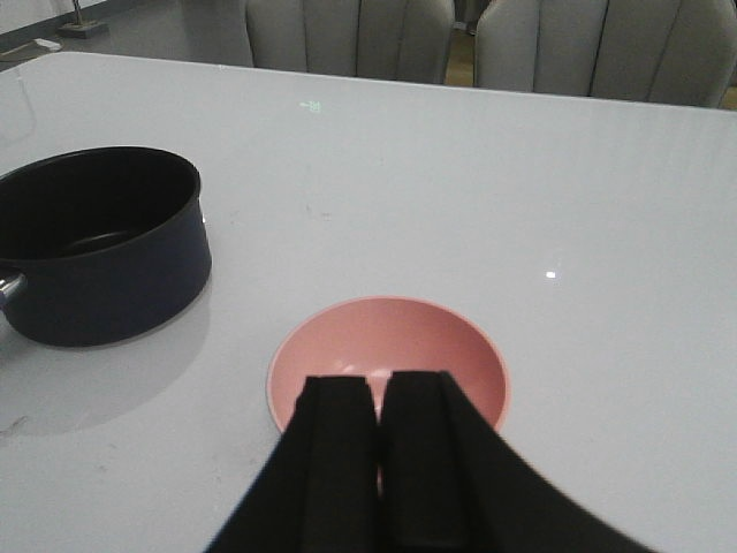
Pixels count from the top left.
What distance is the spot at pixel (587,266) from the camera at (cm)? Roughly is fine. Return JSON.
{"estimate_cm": 49}

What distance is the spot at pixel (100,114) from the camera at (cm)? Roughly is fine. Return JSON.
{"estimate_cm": 78}

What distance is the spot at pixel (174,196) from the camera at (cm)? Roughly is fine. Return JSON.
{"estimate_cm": 50}

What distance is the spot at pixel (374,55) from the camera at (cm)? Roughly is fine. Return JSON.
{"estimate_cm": 132}

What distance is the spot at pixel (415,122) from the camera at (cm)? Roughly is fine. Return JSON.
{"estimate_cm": 74}

